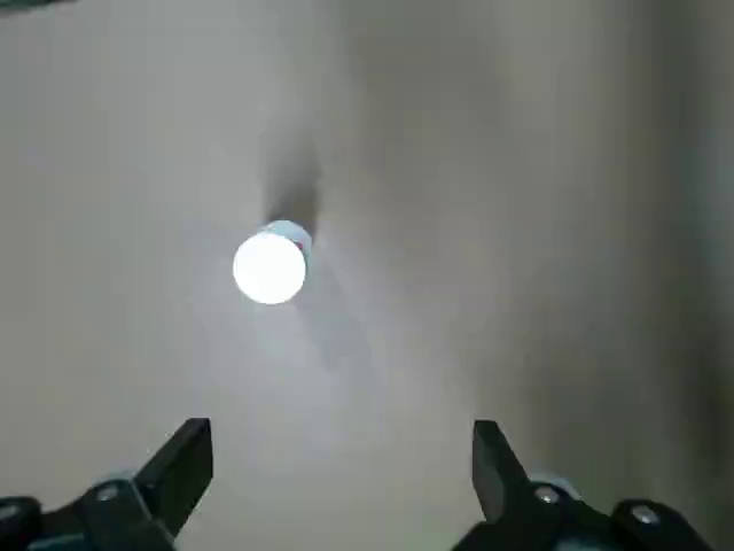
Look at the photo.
To be in line with the cap at column 272, row 268, the fingertips should slide 7.5 centimetres to the left.
The forward offset of the cap at column 272, row 268 from the gripper's fingertips along the gripper's axis is 21.7 centimetres.
To line the gripper up with the cap at column 272, row 268 in its own frame, it must move 3.5 centimetres up.
